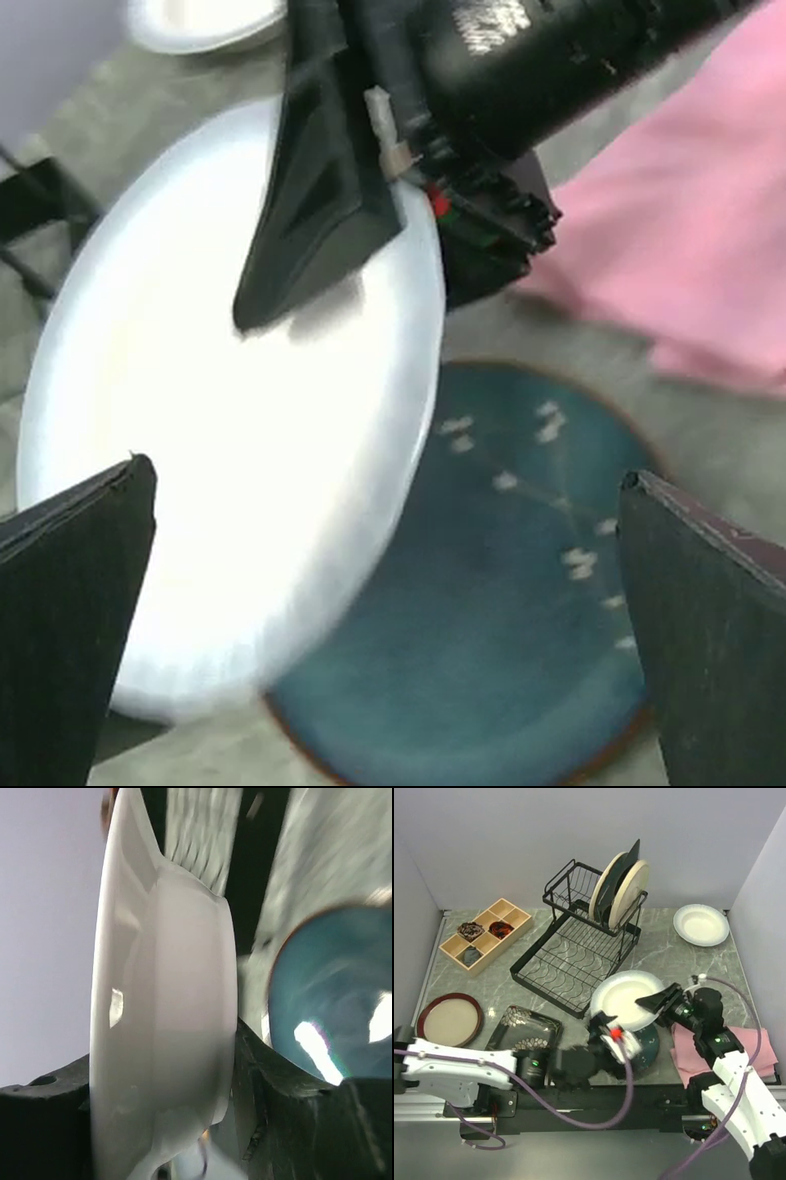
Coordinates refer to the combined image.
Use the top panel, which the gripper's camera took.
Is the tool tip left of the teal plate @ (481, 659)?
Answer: Yes.
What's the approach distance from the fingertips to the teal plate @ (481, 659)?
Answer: 2.2 in.
